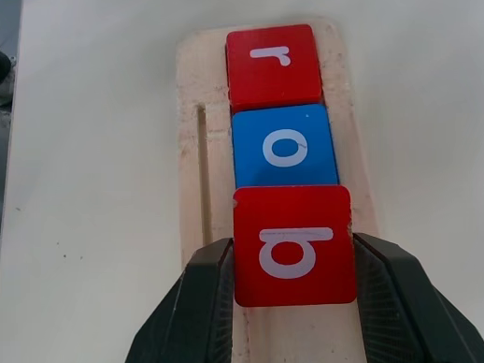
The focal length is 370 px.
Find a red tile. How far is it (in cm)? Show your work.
Pixel: (273, 68)
Edge pixels: (228, 72), (318, 61)
Size in the image = √((318 - 228)² + (72 - 61)²) = 91 px
Actual size ≈ 3.0 cm
Distance from the camera = focal length · actual size / size in the image = 370 · 3.0 / 91 = 12.2 cm
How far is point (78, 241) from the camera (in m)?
0.128
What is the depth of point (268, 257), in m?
0.094
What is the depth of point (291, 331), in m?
0.105
